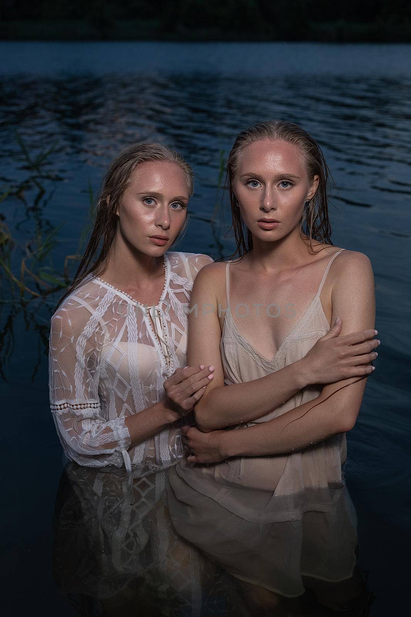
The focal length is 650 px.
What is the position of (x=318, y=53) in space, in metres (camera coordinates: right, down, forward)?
(7.06, -15.89, 40.56)

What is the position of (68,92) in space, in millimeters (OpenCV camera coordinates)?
(-4779, -7546, 22734)

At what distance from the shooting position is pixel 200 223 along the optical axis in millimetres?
8602

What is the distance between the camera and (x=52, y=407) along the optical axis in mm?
3014

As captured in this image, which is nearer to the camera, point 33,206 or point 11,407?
point 11,407

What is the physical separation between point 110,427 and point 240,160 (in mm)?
1339

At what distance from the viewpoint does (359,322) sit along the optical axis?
8.50ft

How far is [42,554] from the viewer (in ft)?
10.5

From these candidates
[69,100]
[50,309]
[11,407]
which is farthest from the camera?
[69,100]

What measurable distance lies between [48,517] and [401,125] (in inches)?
554

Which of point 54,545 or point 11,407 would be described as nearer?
point 54,545

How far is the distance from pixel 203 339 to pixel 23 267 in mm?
3475

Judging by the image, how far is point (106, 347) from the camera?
298cm

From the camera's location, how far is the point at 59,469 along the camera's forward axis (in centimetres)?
394

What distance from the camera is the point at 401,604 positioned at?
9.21 feet

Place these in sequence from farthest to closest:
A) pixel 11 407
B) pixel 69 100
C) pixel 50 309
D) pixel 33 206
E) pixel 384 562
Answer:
pixel 69 100, pixel 33 206, pixel 50 309, pixel 11 407, pixel 384 562

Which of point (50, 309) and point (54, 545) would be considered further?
point (50, 309)

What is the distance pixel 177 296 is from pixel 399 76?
2632 cm

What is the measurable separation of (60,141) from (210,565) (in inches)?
507

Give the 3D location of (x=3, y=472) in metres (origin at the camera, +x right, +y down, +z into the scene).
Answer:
(-1.21, 0.98, 3.88)

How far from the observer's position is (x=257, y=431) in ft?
8.84

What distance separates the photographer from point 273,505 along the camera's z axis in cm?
276

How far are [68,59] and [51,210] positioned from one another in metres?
31.8
